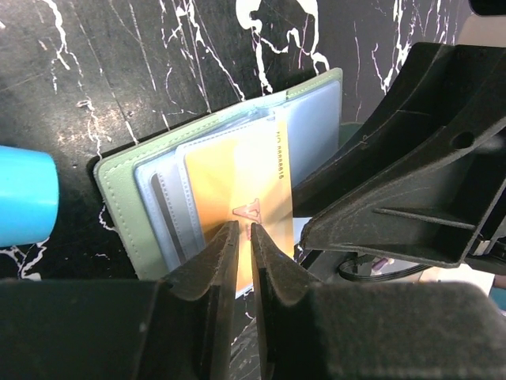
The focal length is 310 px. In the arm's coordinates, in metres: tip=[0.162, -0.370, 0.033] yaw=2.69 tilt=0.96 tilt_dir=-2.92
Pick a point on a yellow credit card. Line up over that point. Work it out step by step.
Yellow credit card: pixel (237, 171)
Spot straight below the gripper: (242, 230)
Offset right in the picture: about 0.001 m
Offset up in the picture: about 0.028 m
Picture right, in the arm's axes = (cos(yaw), sin(yaw)) = (cos(2.69), sin(2.69)) = (-0.900, 0.436)
Picture up, in the arm's axes = (-sin(yaw), cos(yaw)) = (-0.436, -0.900)
Move = offset right * picture right + offset up * picture up = 0.001 * (-0.900, 0.436) + 0.028 * (-0.436, -0.900) = (-0.013, -0.025) m
Goal = tip + move = (0.162, -0.370) + (-0.013, -0.025) = (0.149, -0.395) m
Length of the move = sqrt((-0.013)^2 + (-0.025)^2) = 0.028 m
Lined up before moving (within 0.02 m)? 0.028 >= 0.02, so no
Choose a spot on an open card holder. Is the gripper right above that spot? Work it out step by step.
Open card holder: pixel (118, 197)
Spot straight below the gripper: (242, 230)
Offset right in the picture: about -0.051 m
Offset up in the picture: about 0.027 m
Picture right, in the arm's axes = (cos(yaw), sin(yaw)) = (cos(2.69), sin(2.69)) = (-0.900, 0.436)
Picture up, in the arm's axes = (-sin(yaw), cos(yaw)) = (-0.436, -0.900)
Move = offset right * picture right + offset up * picture up = -0.051 * (-0.900, 0.436) + 0.027 * (-0.436, -0.900) = (0.034, -0.047) m
Goal = tip + move = (0.162, -0.370) + (0.034, -0.047) = (0.196, -0.417) m
Length of the move = sqrt(0.034^2 + (-0.047)^2) = 0.058 m
Lined up (within 0.02 m)? 0.058 >= 0.02, so no
